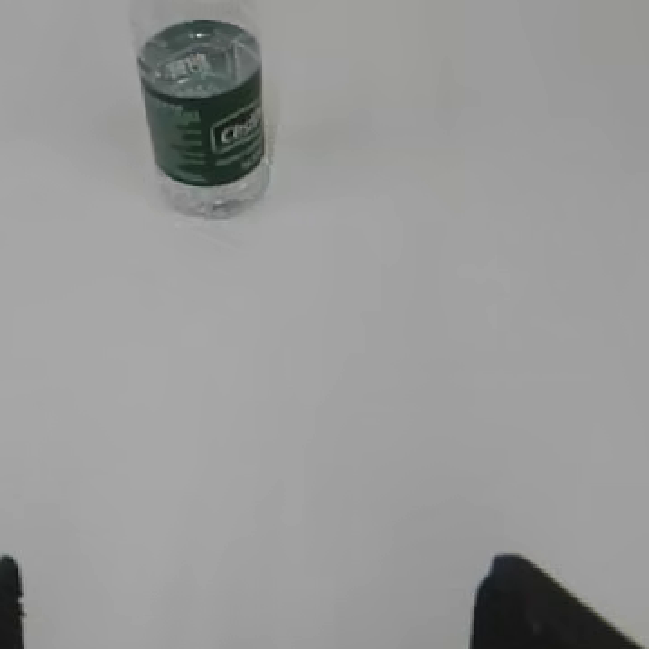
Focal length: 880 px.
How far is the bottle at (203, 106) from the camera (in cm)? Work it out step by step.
Real span ≈ 5.9 cm
Edges: (147, 110), (263, 102)
Span in the image = sqrt((263 - 147)^2 + (110 - 102)^2) = 116 px
Distance = focal length * real span / span in the image = 880 * 5.9 / 116 = 44.8 cm
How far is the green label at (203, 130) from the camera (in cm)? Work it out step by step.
Real span ≈ 5.8 cm
Edges: (153, 136), (262, 124)
Span in the image = sqrt((262 - 153)^2 + (136 - 124)^2) = 110 px
Distance = focal length * real span / span in the image = 880 * 5.8 / 110 = 46.4 cm
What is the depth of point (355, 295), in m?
0.460
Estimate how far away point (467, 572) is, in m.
0.371
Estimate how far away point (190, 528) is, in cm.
39.2
